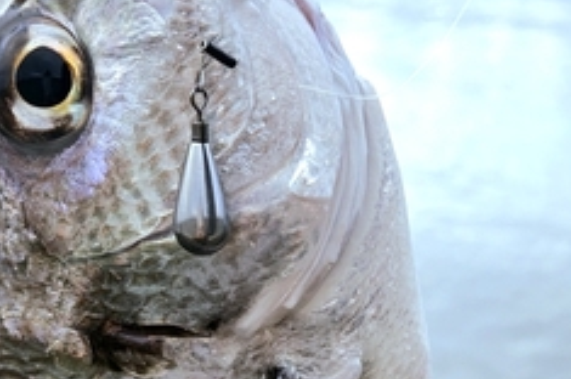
camera to the teardrop weight distance pls
Answer in metres. -> 0.198 m
Not the pixel distance, the real one: how far is the teardrop weight near 200,202 from the spot at 190,13 in metres? -> 0.028 m
distance camera the spot at 190,13
Answer in metres. -> 0.202 m
